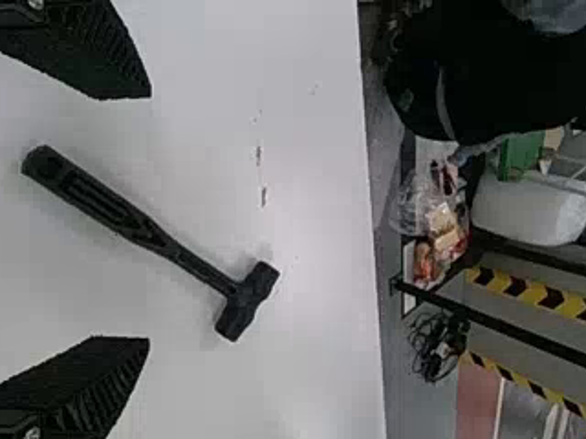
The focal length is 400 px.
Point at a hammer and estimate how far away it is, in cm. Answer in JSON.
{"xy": [50, 169], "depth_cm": 22.2}
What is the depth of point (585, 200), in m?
1.935
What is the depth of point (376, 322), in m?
0.513
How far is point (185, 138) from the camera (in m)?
0.285
